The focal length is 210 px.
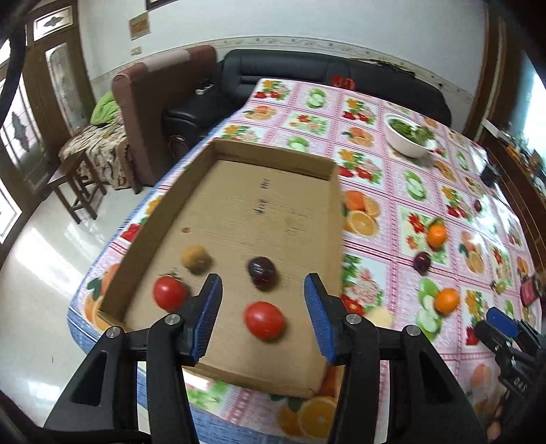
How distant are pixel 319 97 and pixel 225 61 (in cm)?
128.3

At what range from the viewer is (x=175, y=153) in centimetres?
136.1

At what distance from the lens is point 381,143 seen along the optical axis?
409 millimetres

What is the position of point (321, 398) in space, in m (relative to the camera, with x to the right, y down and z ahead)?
(0.053, 0.156, 0.134)

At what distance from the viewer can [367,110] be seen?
46.5 centimetres

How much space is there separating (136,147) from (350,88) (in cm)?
145.7

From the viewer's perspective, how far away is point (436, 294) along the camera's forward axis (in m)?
0.193

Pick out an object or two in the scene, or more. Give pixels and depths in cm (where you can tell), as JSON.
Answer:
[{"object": "shallow cardboard box", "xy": [334, 218], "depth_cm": 24.1}, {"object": "wooden stool", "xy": [78, 184]}, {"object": "black sofa", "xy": [307, 71], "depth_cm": 116.9}, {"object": "brown fruit", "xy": [194, 258], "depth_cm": 20.2}, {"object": "brown armchair", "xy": [153, 99], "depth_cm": 101.4}, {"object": "dark plum", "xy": [260, 269], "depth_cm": 19.3}]

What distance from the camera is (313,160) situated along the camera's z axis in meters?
0.301

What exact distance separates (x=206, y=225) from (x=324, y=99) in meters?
0.474

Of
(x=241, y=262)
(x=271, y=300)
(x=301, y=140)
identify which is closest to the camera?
(x=271, y=300)

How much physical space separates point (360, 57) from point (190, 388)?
191.4 cm

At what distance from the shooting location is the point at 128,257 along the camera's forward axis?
0.612 ft

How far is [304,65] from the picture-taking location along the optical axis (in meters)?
1.154

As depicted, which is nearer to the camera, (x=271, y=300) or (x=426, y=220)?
(x=271, y=300)

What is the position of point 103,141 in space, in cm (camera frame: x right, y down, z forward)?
(-133.0, -68.7, 128.2)

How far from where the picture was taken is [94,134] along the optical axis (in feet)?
4.771

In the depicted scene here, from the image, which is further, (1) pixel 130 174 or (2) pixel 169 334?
(1) pixel 130 174
